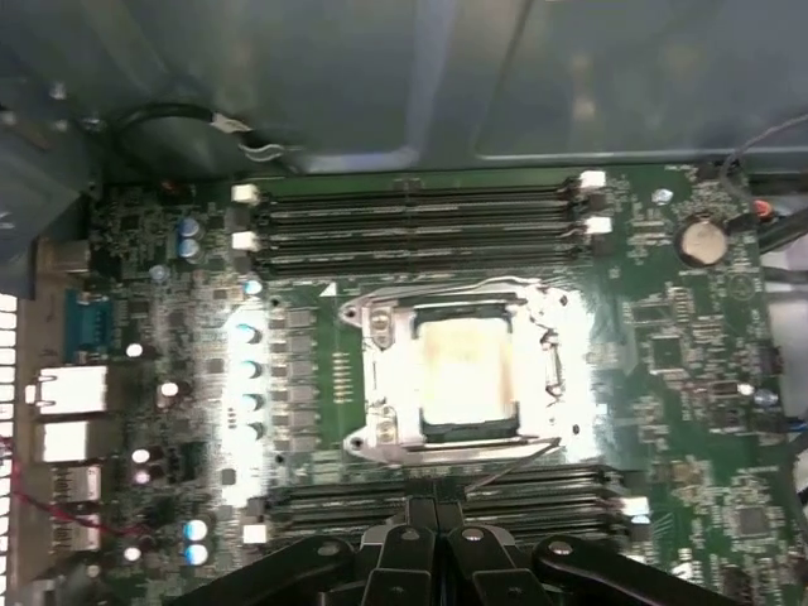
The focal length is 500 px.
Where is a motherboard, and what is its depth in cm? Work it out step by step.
Pixel: (287, 350)
Opposite edges: (30, 386), (776, 384)
Apparent size = sqrt((776 - 30)^2 + (386 - 384)^2) = 746 px
Real size ≈ 30.9 cm
Distance = focal length * real size / apparent size = 500 * 30.9 / 746 = 20.7 cm
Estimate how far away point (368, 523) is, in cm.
20.6
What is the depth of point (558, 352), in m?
0.219
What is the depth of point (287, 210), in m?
0.223
